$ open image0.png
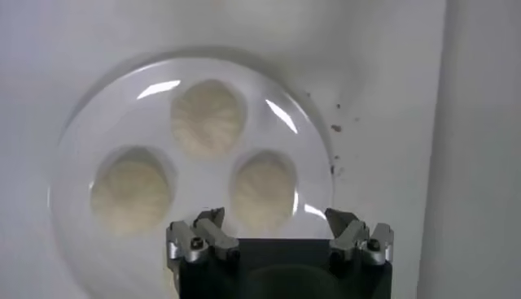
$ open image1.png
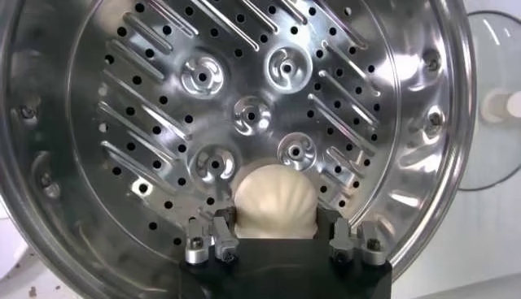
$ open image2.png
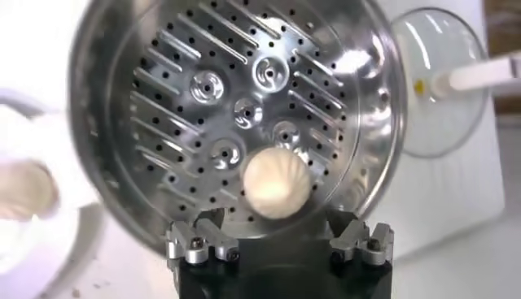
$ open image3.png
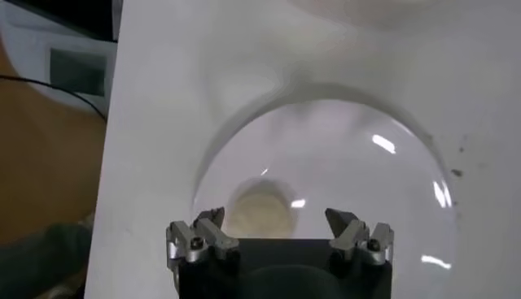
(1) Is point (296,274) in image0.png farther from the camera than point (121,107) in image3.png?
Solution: No
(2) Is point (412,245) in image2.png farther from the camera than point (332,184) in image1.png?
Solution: Yes
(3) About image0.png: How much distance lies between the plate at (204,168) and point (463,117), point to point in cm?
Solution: About 34.9 cm
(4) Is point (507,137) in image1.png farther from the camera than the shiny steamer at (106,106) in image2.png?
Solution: Yes
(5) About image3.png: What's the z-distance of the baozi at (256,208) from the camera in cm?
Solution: About 32.7 cm
